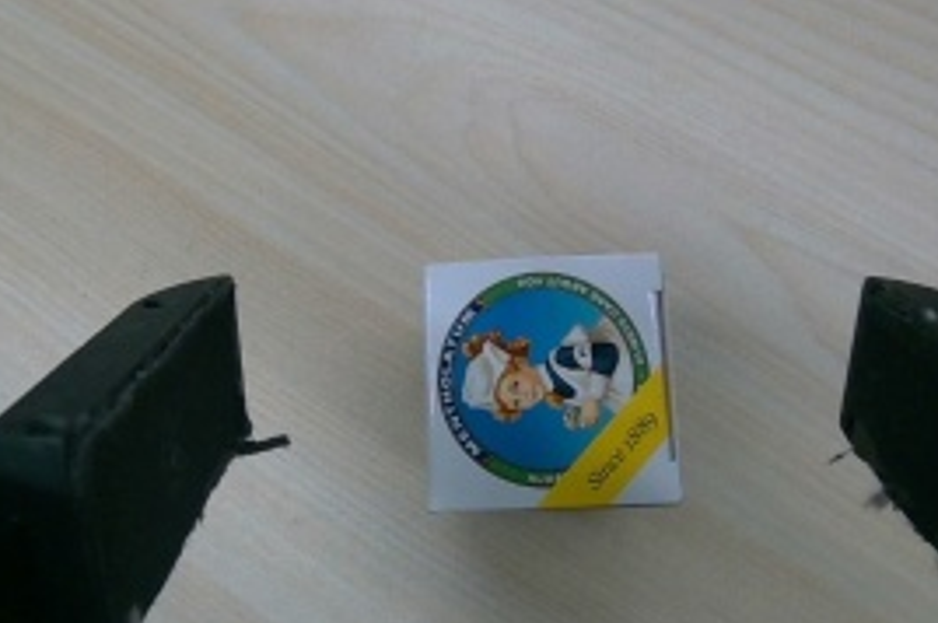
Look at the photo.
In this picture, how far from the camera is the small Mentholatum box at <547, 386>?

Roughly 13.4 centimetres

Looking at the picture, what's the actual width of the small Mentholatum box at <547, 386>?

Roughly 4.2 centimetres

